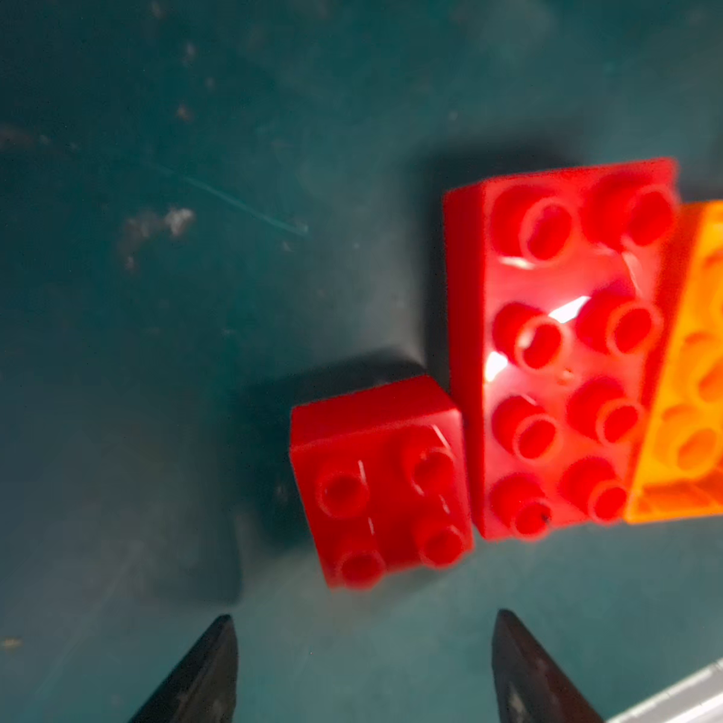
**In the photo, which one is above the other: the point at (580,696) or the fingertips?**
In the photo, the fingertips are above the point at (580,696).

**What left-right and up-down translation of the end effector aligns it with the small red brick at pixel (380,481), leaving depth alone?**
3 millimeters right and 38 millimeters up in the end effector's frame.

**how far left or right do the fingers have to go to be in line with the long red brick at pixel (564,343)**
Maybe 35 millimeters right.

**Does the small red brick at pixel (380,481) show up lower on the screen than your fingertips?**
No.

